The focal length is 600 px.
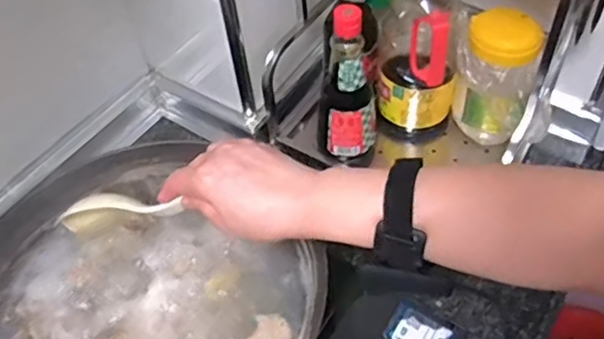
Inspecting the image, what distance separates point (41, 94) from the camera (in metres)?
0.861

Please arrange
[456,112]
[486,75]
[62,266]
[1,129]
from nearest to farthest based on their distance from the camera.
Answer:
[62,266] < [486,75] < [456,112] < [1,129]

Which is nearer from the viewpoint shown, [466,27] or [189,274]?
[189,274]

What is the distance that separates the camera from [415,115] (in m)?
0.776

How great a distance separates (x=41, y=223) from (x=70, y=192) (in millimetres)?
37

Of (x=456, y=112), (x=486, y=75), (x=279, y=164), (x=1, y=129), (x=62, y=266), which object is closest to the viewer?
(x=279, y=164)

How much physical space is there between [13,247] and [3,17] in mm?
353

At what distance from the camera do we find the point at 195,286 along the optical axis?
0.583 metres

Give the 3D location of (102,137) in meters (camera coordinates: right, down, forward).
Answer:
(-0.268, -0.050, 0.877)

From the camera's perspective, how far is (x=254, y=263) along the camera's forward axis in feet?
1.958

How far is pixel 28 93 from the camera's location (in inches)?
33.68

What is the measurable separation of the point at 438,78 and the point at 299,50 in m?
0.214

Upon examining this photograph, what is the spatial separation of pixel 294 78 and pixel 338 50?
7.76 inches

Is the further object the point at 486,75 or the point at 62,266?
the point at 486,75

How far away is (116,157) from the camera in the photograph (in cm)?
64.3

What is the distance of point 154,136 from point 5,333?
35.4 cm

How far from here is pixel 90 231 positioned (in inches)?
24.96

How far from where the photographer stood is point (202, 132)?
2.853ft

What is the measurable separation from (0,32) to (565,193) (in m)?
0.741

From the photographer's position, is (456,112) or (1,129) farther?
(1,129)

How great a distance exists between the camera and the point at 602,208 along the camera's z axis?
13.41 inches

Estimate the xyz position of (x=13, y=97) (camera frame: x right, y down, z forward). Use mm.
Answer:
(-375, -102, 851)

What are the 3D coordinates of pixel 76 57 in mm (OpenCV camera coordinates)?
(-303, -158, 858)
